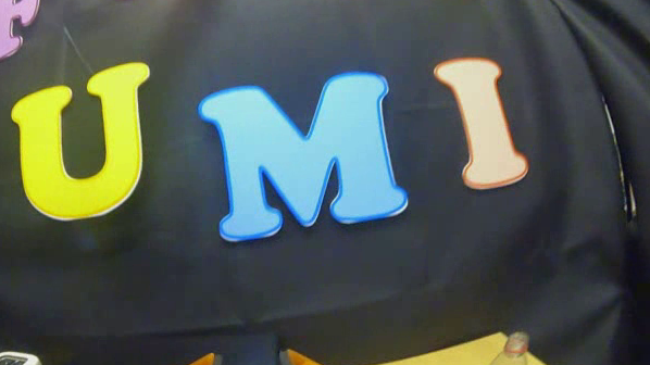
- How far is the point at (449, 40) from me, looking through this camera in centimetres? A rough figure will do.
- Around 67 centimeters
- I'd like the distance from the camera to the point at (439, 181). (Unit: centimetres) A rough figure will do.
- Around 65 centimeters
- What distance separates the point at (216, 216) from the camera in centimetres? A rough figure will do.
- Around 57 centimeters
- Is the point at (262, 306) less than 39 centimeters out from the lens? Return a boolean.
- False
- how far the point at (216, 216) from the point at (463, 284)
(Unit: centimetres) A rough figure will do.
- Around 52 centimeters
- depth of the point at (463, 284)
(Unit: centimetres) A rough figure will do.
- Around 66 centimeters
